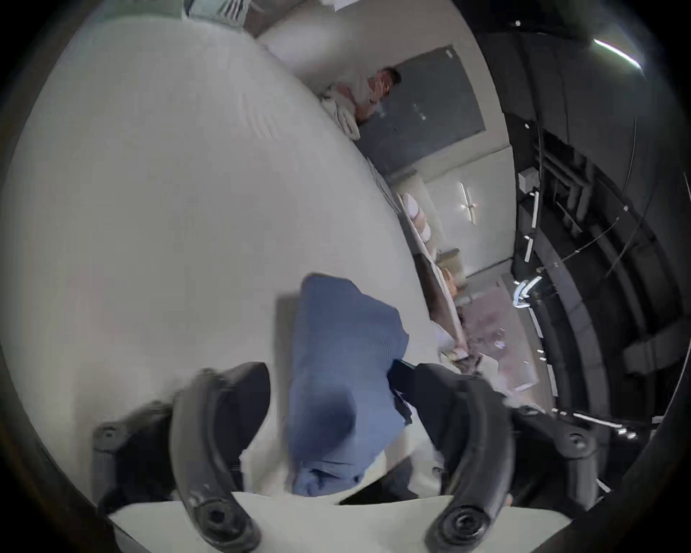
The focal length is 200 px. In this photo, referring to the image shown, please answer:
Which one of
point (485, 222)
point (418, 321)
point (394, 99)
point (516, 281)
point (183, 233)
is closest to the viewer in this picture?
point (183, 233)

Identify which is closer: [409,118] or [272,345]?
[272,345]

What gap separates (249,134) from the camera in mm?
222

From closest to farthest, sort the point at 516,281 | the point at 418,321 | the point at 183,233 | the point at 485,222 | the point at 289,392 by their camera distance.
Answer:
the point at 183,233 < the point at 289,392 < the point at 418,321 < the point at 485,222 < the point at 516,281

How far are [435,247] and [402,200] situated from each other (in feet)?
3.968

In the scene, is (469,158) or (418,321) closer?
(418,321)

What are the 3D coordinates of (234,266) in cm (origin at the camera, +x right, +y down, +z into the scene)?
(-8.8, -0.8, 14.6)

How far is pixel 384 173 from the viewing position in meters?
2.882

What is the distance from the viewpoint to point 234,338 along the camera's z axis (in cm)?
12.4

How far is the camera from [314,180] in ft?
1.134

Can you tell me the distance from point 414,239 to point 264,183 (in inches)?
86.48

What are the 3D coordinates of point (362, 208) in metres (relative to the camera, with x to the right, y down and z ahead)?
(0.047, -0.189, 0.552)

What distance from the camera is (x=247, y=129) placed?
0.221 meters

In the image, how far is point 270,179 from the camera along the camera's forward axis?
0.231 metres

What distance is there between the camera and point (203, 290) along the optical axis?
117 mm

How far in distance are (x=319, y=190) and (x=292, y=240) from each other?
6.53 inches

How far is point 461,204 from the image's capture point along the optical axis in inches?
130.61

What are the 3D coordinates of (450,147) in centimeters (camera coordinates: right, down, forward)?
(158.7, -196.8, 246.8)

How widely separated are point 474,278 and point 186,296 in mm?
6535

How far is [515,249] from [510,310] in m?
1.709

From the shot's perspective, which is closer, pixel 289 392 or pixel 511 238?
pixel 289 392

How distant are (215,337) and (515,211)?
5.261 m

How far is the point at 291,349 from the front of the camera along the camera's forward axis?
0.542 feet
